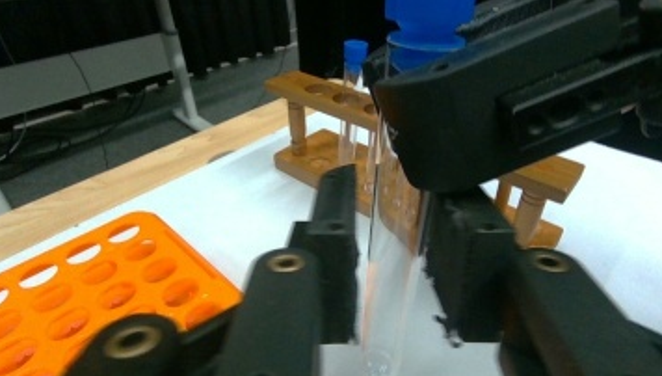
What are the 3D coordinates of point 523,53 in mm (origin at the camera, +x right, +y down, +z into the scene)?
(31, -22, 63)

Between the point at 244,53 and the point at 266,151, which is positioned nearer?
the point at 266,151

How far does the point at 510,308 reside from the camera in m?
0.072

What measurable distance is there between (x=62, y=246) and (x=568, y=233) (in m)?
0.340

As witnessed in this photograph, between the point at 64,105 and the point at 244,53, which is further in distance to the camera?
the point at 244,53

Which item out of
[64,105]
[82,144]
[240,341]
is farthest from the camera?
[64,105]

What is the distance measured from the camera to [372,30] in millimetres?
1206

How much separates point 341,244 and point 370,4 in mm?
1217

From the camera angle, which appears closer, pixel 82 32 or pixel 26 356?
pixel 26 356

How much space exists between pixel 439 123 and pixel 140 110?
2132mm

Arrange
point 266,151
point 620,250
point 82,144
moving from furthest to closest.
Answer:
point 82,144 > point 266,151 > point 620,250

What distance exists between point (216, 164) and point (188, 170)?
48mm

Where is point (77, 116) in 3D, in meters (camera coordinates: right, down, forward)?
(-1.162, -0.330, 1.914)

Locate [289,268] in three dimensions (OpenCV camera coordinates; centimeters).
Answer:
(-0.7, 1.4, 7.2)

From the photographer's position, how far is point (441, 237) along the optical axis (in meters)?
0.082

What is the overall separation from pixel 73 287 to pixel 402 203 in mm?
204

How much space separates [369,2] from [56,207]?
40.48 inches

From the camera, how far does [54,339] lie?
0.191 meters

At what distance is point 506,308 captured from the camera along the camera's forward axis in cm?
7.3

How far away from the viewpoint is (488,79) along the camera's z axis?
64 millimetres

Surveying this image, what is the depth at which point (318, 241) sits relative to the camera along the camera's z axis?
3.09 inches

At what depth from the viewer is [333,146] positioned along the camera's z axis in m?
0.385

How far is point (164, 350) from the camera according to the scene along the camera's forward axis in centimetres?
5.8
